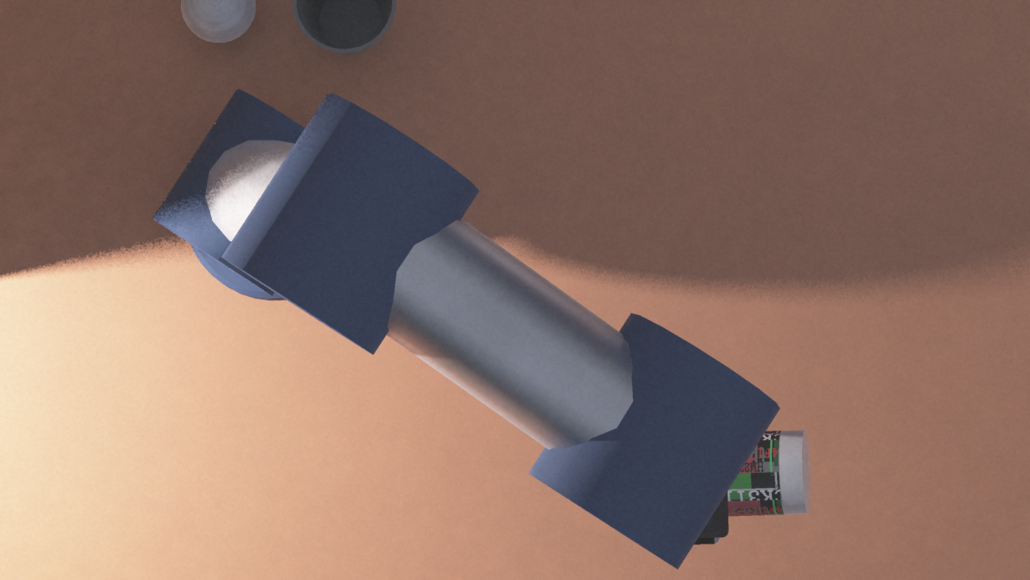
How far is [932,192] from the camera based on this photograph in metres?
2.10

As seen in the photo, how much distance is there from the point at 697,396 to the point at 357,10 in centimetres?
69.0

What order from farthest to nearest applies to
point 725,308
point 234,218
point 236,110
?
point 725,308
point 236,110
point 234,218

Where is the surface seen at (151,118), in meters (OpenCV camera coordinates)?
(-0.280, -0.132, 2.100)

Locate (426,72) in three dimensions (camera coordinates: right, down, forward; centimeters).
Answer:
(-6.9, -16.8, 210.4)

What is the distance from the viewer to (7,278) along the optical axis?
2.09m

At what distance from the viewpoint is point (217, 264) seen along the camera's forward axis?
2.06 metres

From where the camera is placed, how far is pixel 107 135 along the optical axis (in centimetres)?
209.9

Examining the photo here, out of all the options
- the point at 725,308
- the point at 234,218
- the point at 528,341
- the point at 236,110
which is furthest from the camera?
the point at 725,308

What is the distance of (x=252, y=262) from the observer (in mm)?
1480

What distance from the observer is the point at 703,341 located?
6.860 feet

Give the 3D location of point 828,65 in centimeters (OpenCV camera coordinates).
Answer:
(24.2, -17.4, 210.5)

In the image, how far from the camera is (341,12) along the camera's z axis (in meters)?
2.10

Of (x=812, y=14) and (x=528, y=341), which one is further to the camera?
(x=812, y=14)

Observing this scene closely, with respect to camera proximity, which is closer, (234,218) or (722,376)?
(722,376)

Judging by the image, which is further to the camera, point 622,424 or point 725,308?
point 725,308

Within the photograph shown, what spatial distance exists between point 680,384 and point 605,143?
0.61 m

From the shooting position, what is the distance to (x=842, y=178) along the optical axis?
2.10 metres

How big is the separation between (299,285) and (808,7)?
2.481ft

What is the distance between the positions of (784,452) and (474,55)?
498mm

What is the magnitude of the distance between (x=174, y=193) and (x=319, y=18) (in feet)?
0.86

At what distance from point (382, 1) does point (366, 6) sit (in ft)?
0.10

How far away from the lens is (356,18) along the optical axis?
2.10 m
